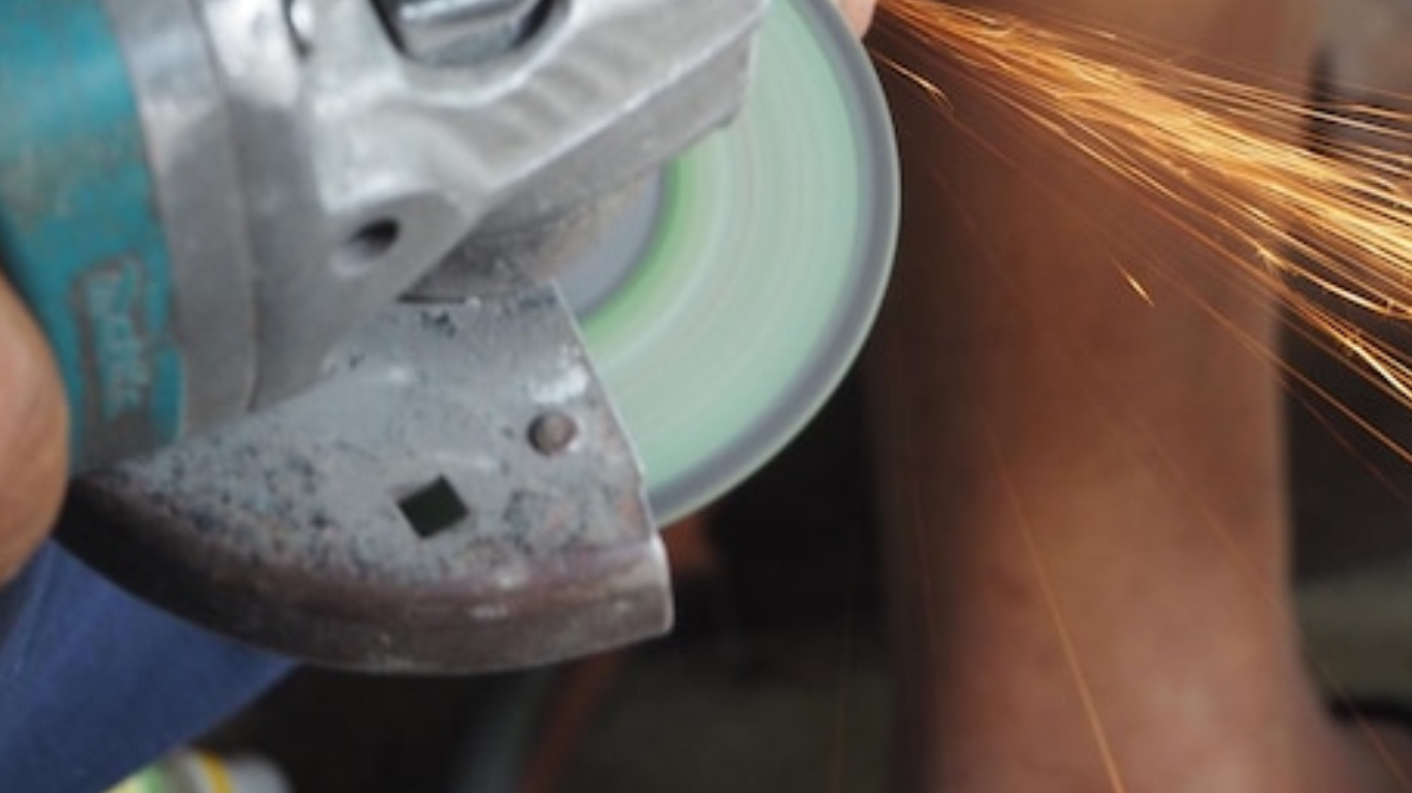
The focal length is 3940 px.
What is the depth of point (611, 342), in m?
0.625
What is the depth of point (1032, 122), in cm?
81.4
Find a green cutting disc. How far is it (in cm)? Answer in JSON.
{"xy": [750, 258], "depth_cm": 62.3}
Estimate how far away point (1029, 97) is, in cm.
79.6
